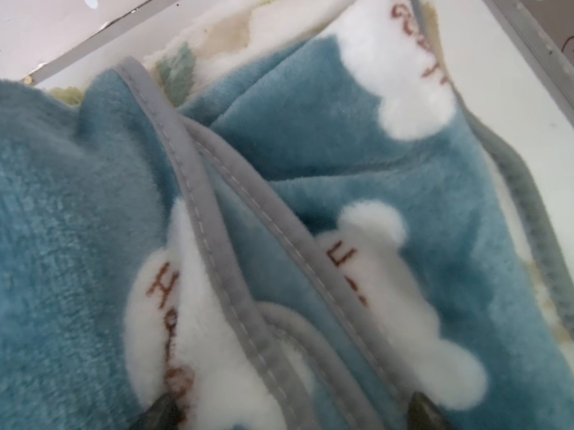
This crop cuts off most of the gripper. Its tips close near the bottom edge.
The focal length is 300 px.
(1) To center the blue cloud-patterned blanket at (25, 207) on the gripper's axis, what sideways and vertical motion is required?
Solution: You'd move 7.0 cm to the left and 6.0 cm up.
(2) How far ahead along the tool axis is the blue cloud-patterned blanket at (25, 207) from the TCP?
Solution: Close to 1.0 cm.
